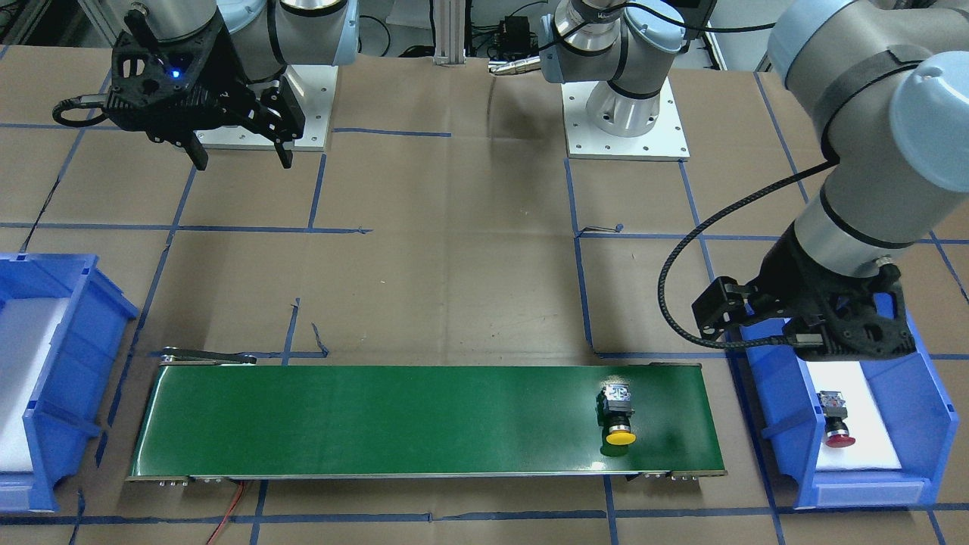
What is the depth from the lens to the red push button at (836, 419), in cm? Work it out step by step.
Edge pixels: (831, 391), (841, 447)
True size ≈ 8.1 cm
Size in pixels = √((841 − 831)² + (447 − 391)²) = 57 px
Focal length ≈ 530 px
Distance from the camera = focal length × true size / size in pixels = 530 × 8.1 / 57 = 75.3 cm
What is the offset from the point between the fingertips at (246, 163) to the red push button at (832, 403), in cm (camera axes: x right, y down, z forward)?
78.0, 31.4, 20.9
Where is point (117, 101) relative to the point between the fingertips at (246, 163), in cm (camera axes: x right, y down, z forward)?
-1.7, -0.9, -17.7
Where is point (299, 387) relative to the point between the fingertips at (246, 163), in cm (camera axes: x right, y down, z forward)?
-0.1, 28.2, 16.6
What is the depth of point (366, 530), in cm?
72.1
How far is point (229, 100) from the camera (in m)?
0.494
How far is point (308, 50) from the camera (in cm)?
93.2
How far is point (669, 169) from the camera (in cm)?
108.3
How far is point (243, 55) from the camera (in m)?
0.932
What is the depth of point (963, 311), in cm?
94.4
